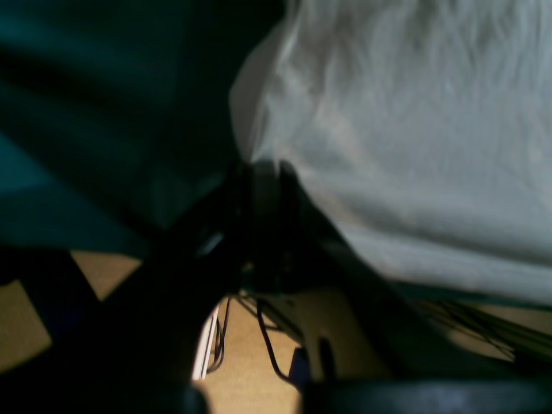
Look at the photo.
The actual distance between point (43, 199) and point (8, 349) is close to 90.4cm.
The depth of point (91, 46) is 12.6cm.
From the camera's viewpoint, the farther of point (253, 344) and point (25, 154) is point (253, 344).
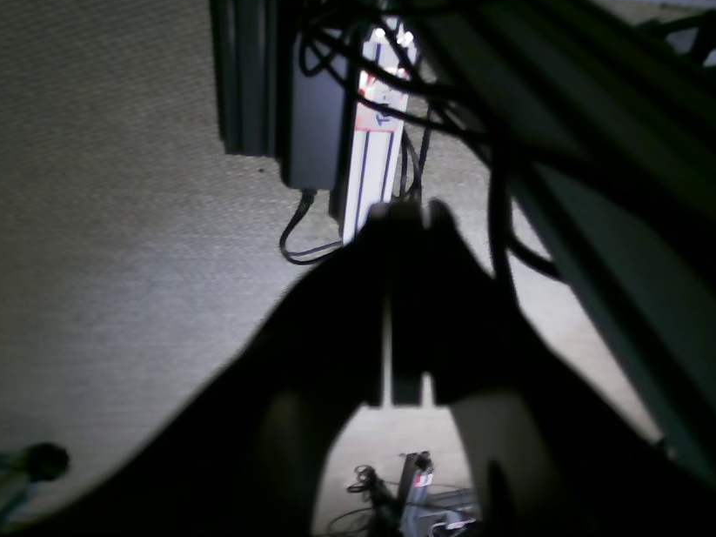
The actual distance between point (183, 192) and point (310, 121) is close to 23.2cm.
The depth of point (183, 192) is 67.5cm.
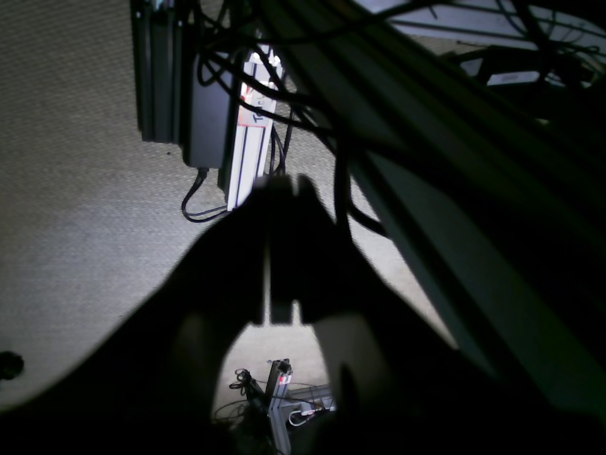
The actual distance between point (255, 394) and point (165, 28) is close to 140.3cm.
The depth of point (511, 270) is 11.4cm.
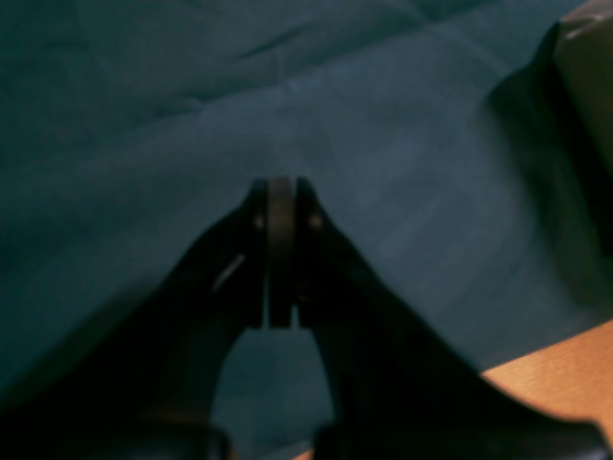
The actual distance between point (74, 100) and point (269, 157) is close to 8.4cm.
The depth of point (269, 157) is 15.2cm.
